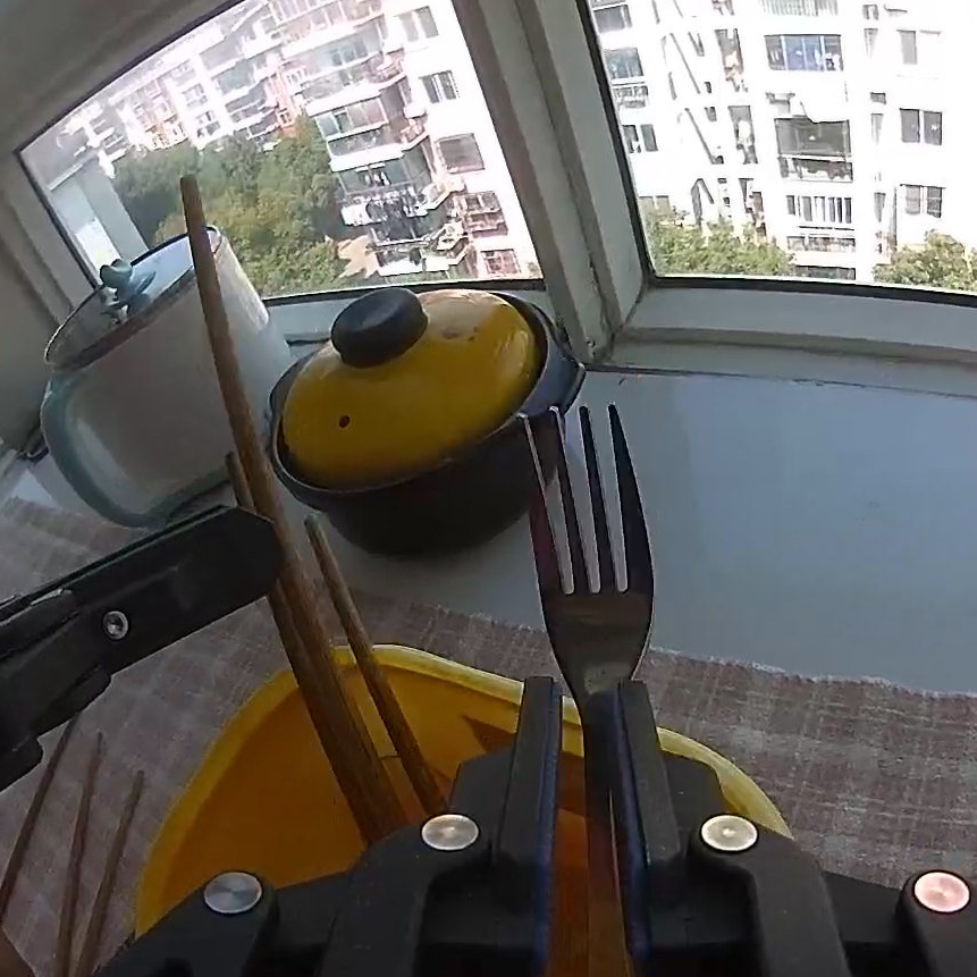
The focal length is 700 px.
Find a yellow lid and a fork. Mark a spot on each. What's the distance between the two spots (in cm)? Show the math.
Yellow lid: pixel (417, 378), depth: about 32.7 cm
Fork: pixel (599, 624), depth: about 12.5 cm
Gap in the image plane: about 11.7 cm
Depth gap = 32.7 - 12.5 = 20.2 cm
Distance = sqrt(gap in the image plane^2 + depth gap^2) = sqrt(11.7^2 + 20.2^2) = 23.3 cm
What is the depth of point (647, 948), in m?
0.061
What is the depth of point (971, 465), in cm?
33.1
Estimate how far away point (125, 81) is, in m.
0.442
